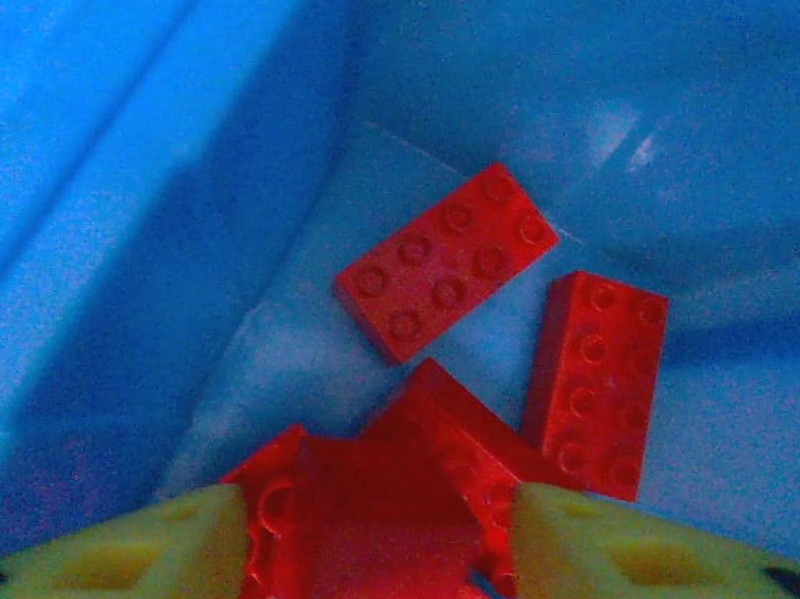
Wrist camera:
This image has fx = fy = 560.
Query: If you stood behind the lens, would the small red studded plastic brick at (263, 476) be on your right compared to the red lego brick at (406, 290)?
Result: No.
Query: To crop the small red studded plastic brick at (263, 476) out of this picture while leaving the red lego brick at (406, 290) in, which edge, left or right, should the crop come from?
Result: Left.
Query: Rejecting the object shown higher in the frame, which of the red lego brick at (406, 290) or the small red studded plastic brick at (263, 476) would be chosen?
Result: The small red studded plastic brick.
